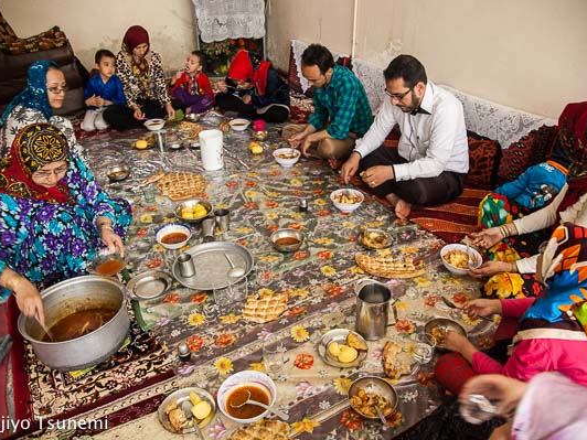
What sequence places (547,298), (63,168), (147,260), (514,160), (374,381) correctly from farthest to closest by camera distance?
(514,160), (147,260), (63,168), (374,381), (547,298)

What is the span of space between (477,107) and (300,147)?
1.55 meters

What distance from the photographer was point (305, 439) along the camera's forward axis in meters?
1.54

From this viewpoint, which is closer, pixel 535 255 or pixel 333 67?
pixel 535 255

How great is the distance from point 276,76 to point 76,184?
3033mm

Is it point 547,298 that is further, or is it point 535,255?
point 535,255

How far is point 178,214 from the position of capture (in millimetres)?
2855

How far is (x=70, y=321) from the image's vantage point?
186 centimetres

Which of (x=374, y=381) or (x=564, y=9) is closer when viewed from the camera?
(x=374, y=381)

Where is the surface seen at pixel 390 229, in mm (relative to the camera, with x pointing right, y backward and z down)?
(634, -2835, 65)

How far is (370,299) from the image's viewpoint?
6.29ft

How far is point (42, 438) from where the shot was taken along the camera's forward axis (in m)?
1.58

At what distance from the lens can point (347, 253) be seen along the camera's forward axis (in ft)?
8.48

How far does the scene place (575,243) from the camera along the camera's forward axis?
51.0 inches

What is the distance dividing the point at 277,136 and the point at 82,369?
10.2 ft

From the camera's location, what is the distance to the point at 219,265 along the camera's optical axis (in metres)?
2.38

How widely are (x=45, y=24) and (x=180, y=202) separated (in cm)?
468

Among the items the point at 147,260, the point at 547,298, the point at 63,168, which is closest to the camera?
the point at 547,298

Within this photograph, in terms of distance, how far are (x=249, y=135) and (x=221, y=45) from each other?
300 cm

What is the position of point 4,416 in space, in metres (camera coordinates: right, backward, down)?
(-1.14, -1.71, 0.78)

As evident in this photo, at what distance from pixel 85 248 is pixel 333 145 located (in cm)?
215

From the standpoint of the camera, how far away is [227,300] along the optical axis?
86.0 inches

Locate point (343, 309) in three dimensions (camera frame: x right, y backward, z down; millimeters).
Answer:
(248, -2137, 442)
